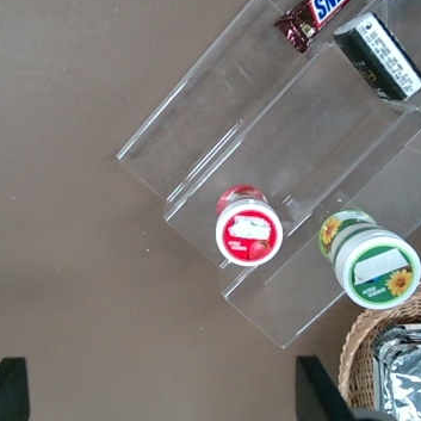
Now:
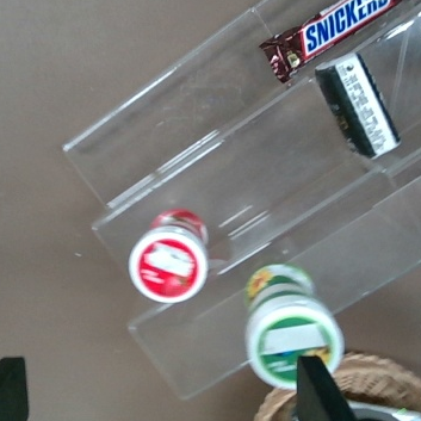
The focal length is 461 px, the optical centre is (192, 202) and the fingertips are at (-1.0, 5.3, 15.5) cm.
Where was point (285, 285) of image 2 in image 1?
[357, 225]
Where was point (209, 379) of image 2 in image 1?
[303, 324]
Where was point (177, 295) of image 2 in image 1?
[261, 257]
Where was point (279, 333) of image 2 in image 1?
[365, 263]
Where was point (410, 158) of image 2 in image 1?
out of view
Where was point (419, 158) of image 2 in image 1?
out of view
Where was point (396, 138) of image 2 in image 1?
out of view
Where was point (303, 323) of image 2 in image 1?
[385, 250]
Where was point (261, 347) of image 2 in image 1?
[353, 279]
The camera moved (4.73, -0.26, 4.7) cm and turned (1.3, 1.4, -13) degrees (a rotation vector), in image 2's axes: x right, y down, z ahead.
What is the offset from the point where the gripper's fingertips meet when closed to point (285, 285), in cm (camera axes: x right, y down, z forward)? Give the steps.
Match in image 1: (357, 225)
Lens distortion: small
Corrected for the turn = (357, 225) rotated by (-1.3, -1.4, 13) degrees = (334, 270)
Parallax in x = 334 - 285 = 49 px
Pixels from centre = 334 - 192 = 142 px
Depth = (focal length · move right - pixels from centre · move ahead) / parallax = (461 · 4.73 - 142 · 4.7) / 49 = (2180.53 - 667.4) / 49 = 1513.13 / 49 = 30.9 cm
Right of the camera = (x - centre x) · depth / focal length = (285 - 192) · 30.9 / 461 = 6.2 cm
Down from the camera = (y - centre y) · depth / focal length = (285 - 202) · 30.9 / 461 = 5.6 cm
Offset = (right, down, depth) - fingertips = (6.2, 5.6, 30.9) - (-1.0, 5.3, 15.5) = (7.2, 0.3, 15.4) cm
Would closing now pinch that exact spot? no
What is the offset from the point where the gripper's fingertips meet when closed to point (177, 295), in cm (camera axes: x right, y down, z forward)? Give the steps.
Match in image 1: (261, 257)
Lens distortion: small
Corrected for the turn = (261, 257) rotated by (-1.3, -1.4, 13) degrees = (235, 280)
Parallax in x = 235 - 177 = 58 px
Pixels from centre = 235 - 192 = 43 px
Depth = (focal length · move right - pixels from centre · move ahead) / parallax = (461 · 4.73 - 43 · 4.7) / 58 = (2180.53 - 202.1) / 58 = 1978.43 / 58 = 34.1 cm
Right of the camera = (x - centre x) · depth / focal length = (177 - 192) · 34.1 / 461 = -1.1 cm
Down from the camera = (y - centre y) · depth / focal length = (295 - 202) · 34.1 / 461 = 6.9 cm
Offset = (right, down, depth) - fingertips = (-1.1, 6.9, 34.1) - (-1.0, 5.3, 15.5) = (-0.1, 1.6, 18.6) cm
Would closing now pinch that exact spot? no
